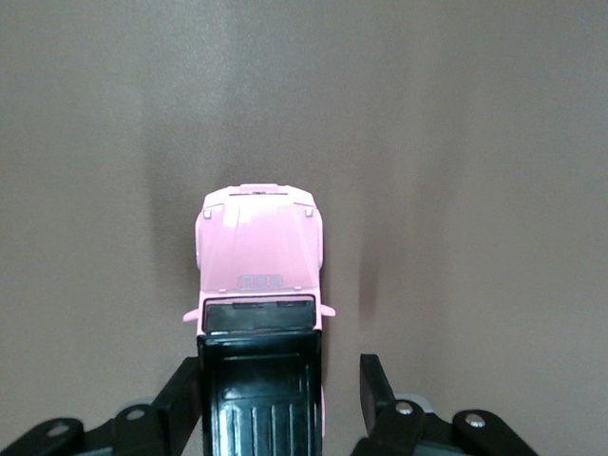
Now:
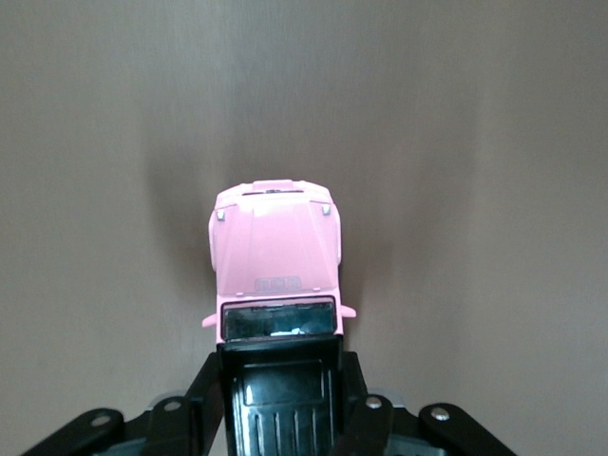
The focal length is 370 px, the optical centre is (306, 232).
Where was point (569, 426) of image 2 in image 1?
out of view
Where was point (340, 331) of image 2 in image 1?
moved
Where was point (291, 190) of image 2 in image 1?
moved
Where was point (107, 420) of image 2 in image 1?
on the gripper
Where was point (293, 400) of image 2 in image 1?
moved
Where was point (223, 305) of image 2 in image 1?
moved
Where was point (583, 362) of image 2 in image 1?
out of view
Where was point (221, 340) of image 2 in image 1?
moved
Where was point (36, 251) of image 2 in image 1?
out of view
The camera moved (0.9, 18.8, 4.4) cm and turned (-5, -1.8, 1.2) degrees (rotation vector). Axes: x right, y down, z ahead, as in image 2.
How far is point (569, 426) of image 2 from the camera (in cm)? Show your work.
Match in image 1: out of view, so can't triangulate
Depth ≈ 20.0 cm
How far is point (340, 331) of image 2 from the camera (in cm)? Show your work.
Match in image 1: it moved, so can't triangulate
Depth ≈ 13.4 cm
